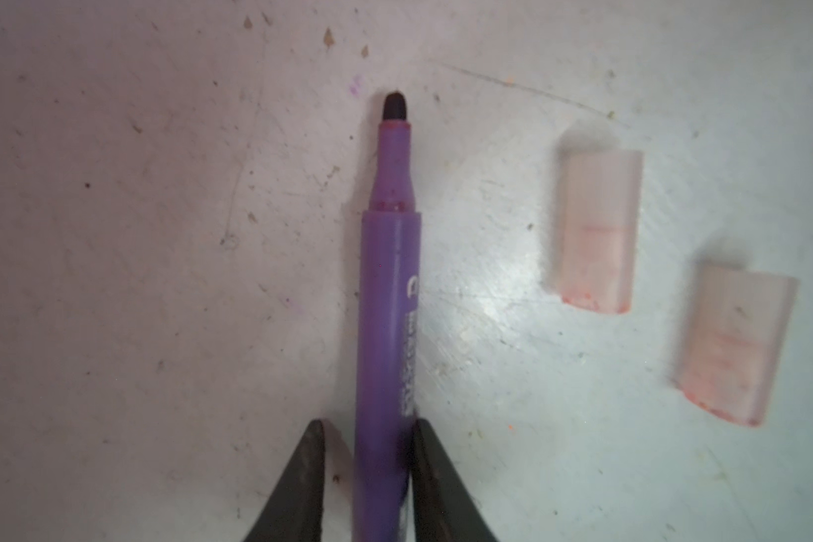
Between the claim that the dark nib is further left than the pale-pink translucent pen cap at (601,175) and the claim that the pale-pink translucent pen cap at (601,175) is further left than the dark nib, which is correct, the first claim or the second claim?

The first claim.

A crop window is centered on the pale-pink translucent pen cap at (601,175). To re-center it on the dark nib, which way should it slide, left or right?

Left.

